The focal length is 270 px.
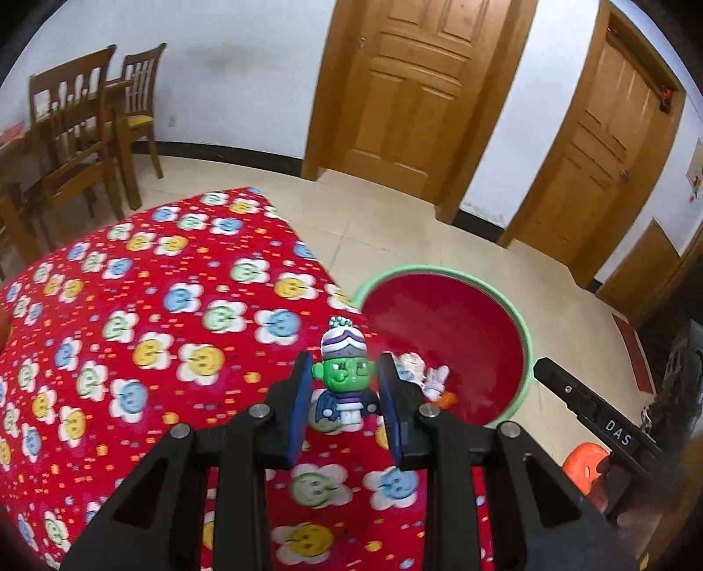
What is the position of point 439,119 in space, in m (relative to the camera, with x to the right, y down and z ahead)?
(0.549, -1.032, 1.324)

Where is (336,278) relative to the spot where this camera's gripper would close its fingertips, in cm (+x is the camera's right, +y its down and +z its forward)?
(-4.6, -8.2, 94.9)

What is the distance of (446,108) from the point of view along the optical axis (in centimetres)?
126.3

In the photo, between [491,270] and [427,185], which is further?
[427,185]

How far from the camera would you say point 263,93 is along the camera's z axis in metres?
1.231

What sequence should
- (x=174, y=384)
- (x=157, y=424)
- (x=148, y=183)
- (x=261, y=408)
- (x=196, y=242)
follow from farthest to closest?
(x=148, y=183) > (x=196, y=242) > (x=174, y=384) > (x=157, y=424) > (x=261, y=408)

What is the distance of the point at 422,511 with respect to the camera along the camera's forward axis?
0.139 metres

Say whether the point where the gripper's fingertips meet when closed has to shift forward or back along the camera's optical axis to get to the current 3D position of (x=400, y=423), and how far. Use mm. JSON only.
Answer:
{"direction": "back", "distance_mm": 58}

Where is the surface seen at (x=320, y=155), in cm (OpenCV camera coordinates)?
(-17.3, -83.7, 152.6)

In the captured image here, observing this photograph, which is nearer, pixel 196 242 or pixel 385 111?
pixel 196 242

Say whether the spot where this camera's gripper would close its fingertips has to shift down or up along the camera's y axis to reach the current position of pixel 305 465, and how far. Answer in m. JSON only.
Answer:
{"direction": "down", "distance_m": 0.083}

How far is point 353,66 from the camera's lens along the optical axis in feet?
3.938

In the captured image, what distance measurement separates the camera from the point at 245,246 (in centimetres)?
28.3

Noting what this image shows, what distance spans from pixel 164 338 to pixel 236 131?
1745 millimetres

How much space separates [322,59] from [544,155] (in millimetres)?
1330

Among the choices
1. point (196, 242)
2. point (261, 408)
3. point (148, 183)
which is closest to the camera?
point (261, 408)

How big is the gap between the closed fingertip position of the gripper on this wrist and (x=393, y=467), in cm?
10.2

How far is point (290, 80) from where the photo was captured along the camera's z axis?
3.790 feet

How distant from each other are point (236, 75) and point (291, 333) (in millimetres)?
1746

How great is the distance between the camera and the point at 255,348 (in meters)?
0.205

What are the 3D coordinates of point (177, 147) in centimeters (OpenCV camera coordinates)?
(-130.0, -108.5, 153.8)

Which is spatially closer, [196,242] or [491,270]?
[196,242]

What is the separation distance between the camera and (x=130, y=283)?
0.701 feet

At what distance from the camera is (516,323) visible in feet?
1.032

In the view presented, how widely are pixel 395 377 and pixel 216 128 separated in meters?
1.964

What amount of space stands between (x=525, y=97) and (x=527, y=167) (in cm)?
41.8

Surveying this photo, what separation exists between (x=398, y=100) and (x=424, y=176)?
0.536 meters
